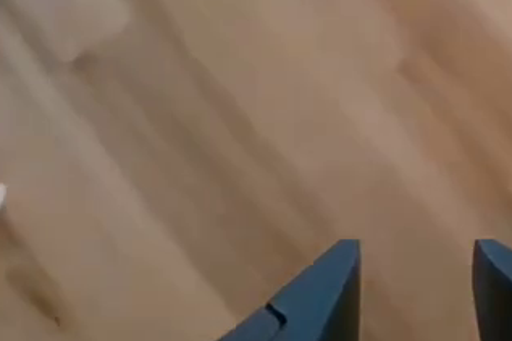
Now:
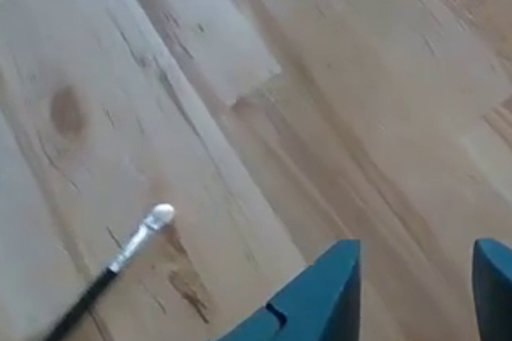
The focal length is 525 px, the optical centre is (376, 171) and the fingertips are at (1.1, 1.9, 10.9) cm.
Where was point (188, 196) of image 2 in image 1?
[22, 175]
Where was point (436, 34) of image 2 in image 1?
out of view
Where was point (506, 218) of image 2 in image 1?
[401, 197]
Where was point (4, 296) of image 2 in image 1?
out of view
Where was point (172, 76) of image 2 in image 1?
out of view
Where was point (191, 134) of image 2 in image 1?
[18, 97]
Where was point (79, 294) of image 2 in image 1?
out of view
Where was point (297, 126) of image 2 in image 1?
[162, 91]
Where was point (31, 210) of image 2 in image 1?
out of view
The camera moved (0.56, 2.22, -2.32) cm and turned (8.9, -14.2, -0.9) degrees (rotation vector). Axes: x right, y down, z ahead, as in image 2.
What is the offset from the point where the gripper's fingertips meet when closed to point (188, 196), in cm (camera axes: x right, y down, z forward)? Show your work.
Same point in image 1: (22, 175)
Lens distortion: small
With the camera's turn undone = (22, 175) rotated by (-8.9, 14.2, 0.9) degrees = (184, 248)
Shift in y = 248 - 196 = 52 px
Pixels from centre = 248 - 171 = 77 px
Depth = (focal length · move down - pixels from centre · move ahead) / shift = (525 · 2.22 - 77 · (-2.32)) / 52 = (1165.5 - (-178.64)) / 52 = 1344.14 / 52 = 25.8 cm
Right of the camera = (x - centre x) · depth / focal length = (188 - 376) · 25.8 / 525 = -9.2 cm
Down from the camera = (y - centre y) · depth / focal length = (196 - 171) · 25.8 / 525 = 1.2 cm
Offset = (right, down, depth) - fingertips = (-9.2, 1.2, 25.8) - (1.1, 1.9, 10.9) = (-10.3, -0.7, 14.9) cm
Is that point where the fingertips would close? no
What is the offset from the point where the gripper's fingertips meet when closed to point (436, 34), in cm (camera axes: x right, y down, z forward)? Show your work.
Same point in image 1: out of view, so can't triangulate
Estimated depth ≈ 26.4 cm
Right of the camera = (x - centre x) · depth / focal length = (436 - 376) · 26.4 / 525 = 3.0 cm
Down from the camera = (y - centre y) · depth / focal length = (34 - 171) · 26.4 / 525 = -6.9 cm
Offset = (right, down, depth) - fingertips = (3.0, -6.9, 26.4) - (1.1, 1.9, 10.9) = (1.9, -8.8, 15.5) cm
Is that point where the fingertips would close? no
